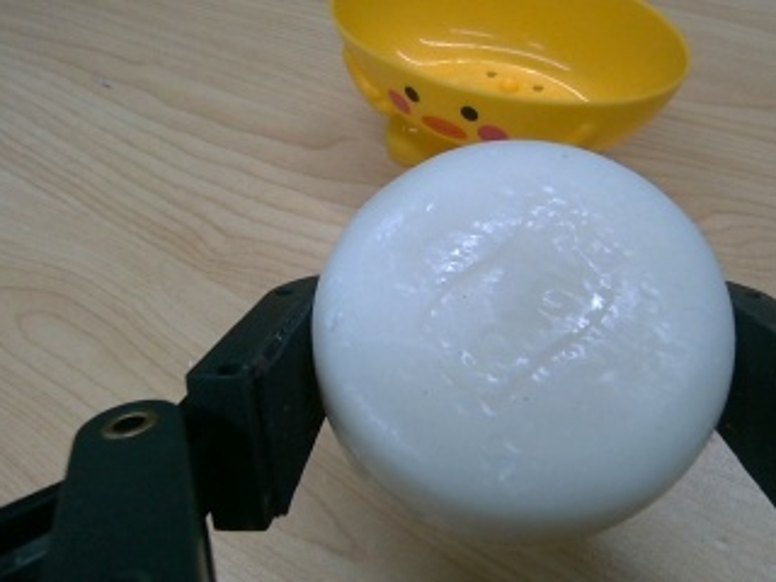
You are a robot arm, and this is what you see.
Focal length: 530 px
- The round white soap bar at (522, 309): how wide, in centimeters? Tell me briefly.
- The true width of the round white soap bar at (522, 309) is 6.2 centimeters.
